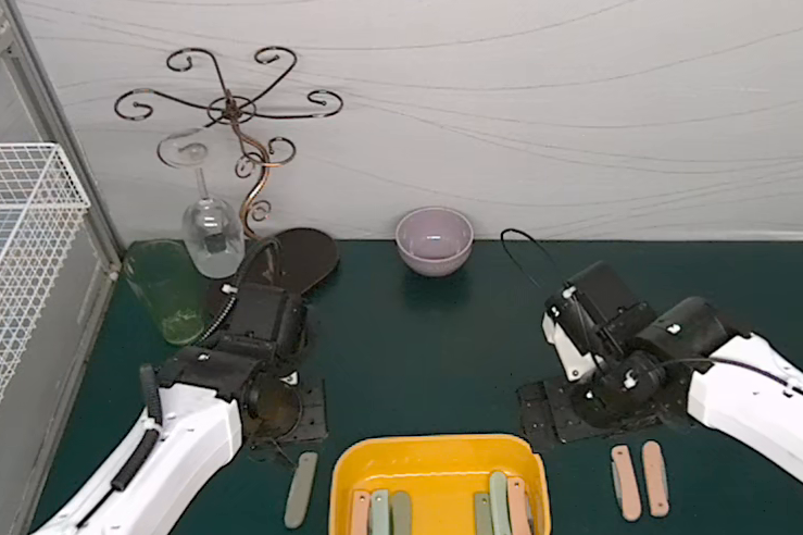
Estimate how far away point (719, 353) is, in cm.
57.4
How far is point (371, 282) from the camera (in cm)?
124.4
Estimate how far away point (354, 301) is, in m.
1.227
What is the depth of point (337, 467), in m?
0.924
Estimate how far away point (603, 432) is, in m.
0.749
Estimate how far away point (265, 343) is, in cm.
67.4
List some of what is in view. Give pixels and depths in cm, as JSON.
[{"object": "bronze scroll cup stand", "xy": [284, 262], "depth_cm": 119.4}, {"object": "lilac ceramic bowl", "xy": [430, 243], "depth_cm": 120.7}]
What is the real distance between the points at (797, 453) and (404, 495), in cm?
53.6
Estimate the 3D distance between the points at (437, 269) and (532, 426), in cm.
45.1
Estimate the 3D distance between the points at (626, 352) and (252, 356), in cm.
29.6
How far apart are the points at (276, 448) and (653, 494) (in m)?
0.464
